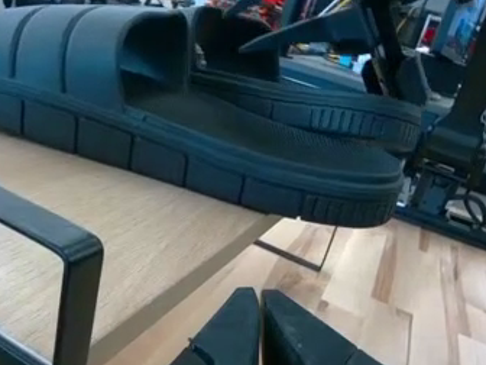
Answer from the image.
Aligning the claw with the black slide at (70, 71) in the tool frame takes 80 mm to the left and 49 mm up.
